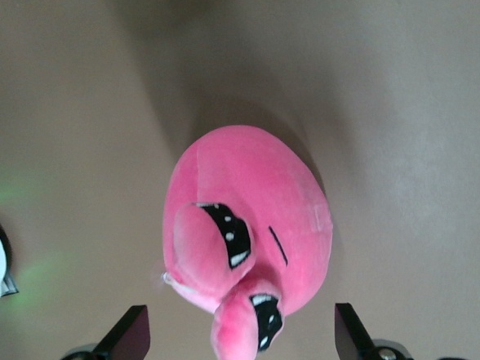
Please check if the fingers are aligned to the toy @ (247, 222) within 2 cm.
no

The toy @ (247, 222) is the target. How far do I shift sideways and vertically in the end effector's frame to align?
The in-plane displacement from the gripper axis to the toy @ (247, 222) amounts to 0.1 cm right and 3.3 cm up.

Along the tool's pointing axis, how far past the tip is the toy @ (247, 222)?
6.2 cm forward.

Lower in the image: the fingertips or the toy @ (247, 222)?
The fingertips are lower in the image.

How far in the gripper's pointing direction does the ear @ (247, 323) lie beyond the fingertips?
Estimated 3.1 cm.

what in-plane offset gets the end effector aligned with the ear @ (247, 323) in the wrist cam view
Move the gripper 0.1 cm right and 2.5 cm down.

